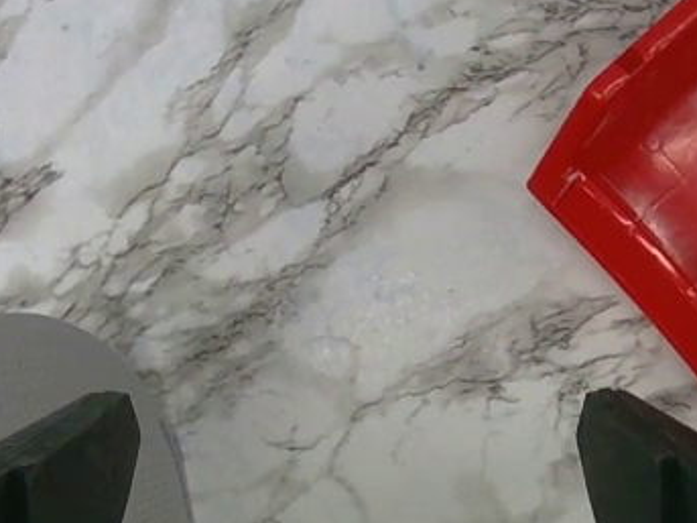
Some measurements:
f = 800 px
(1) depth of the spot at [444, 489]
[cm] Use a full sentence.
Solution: The spot at [444, 489] lies at roughly 36.9 centimetres from the camera.
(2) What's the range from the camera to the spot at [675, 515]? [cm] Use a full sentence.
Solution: Looking through the camera, the spot at [675, 515] is about 10.1 centimetres away.
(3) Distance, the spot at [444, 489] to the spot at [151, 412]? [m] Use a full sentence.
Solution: The estimated distance from the spot at [151, 412] to the spot at [444, 489] is 0.149 metres.
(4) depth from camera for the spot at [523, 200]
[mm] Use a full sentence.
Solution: From the viewpoint of this photo, the spot at [523, 200] is 362 millimetres away.
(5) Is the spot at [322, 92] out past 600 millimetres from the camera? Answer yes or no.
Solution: no
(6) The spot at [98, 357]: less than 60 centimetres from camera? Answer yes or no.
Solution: yes
